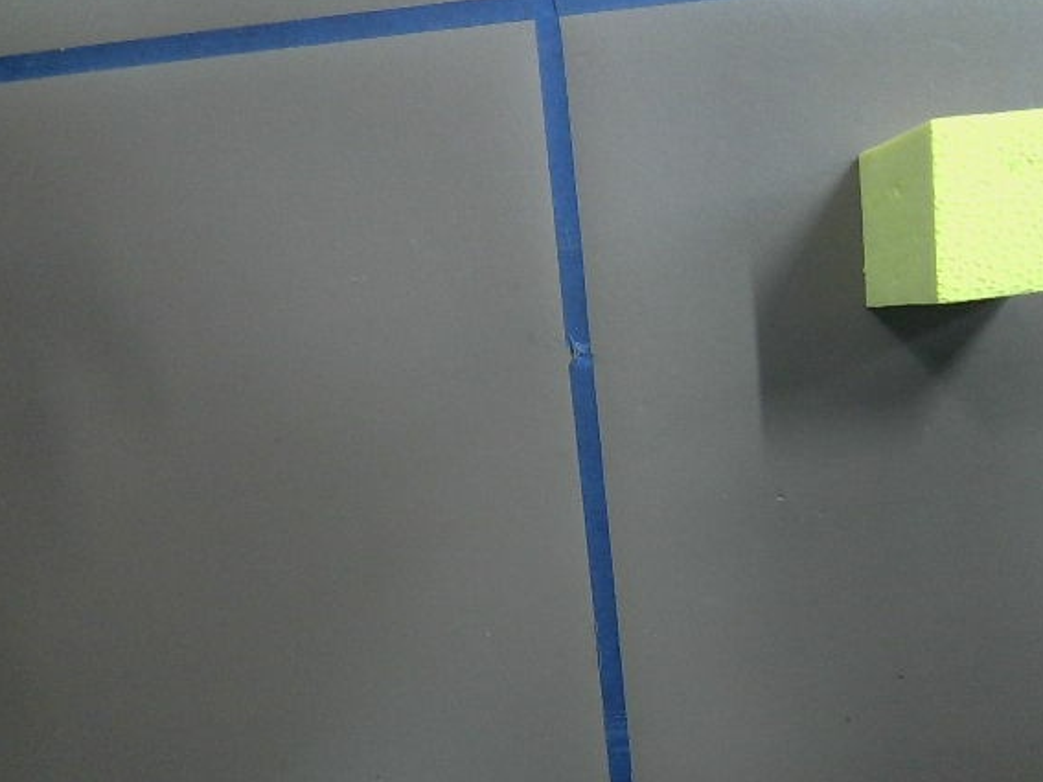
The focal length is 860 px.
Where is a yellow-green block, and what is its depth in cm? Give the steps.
Location: (985, 205)
Edges: (980, 114), (998, 295)
Size in the image = √((998 - 980)² + (295 - 114)²) = 182 px
Physical size ≈ 5.8 cm
Distance = focal length × physical size / size in the image = 860 × 5.8 / 182 = 27.4 cm
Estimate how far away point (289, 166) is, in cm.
33.5
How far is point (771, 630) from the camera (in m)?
0.360
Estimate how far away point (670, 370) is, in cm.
34.6
